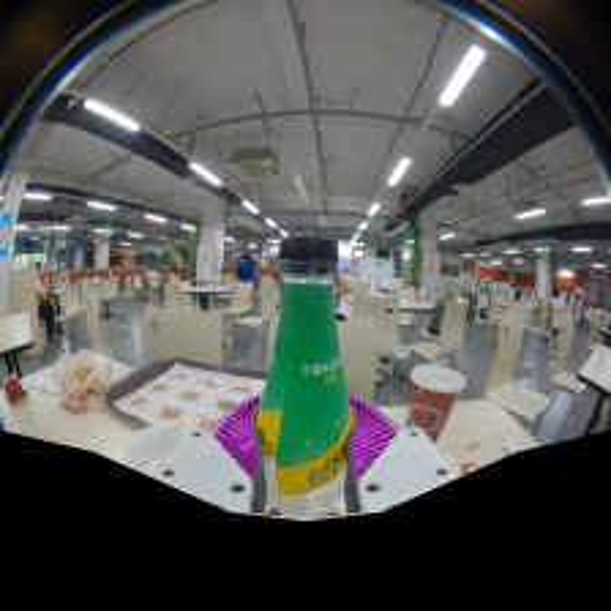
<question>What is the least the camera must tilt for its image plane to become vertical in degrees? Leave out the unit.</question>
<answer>9</answer>
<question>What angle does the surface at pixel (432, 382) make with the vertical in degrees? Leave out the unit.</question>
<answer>87</answer>
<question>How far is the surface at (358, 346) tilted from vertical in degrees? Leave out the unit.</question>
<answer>16</answer>
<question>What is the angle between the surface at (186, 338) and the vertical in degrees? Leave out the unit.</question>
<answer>14</answer>
